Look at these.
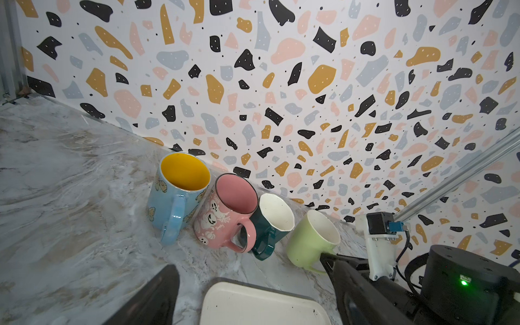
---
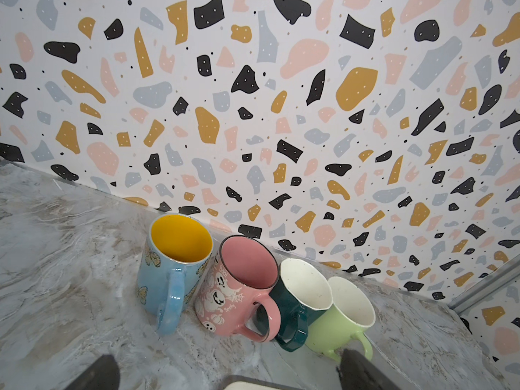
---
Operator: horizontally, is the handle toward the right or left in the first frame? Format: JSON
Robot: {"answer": "left"}
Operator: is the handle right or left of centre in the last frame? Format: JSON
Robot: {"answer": "left"}
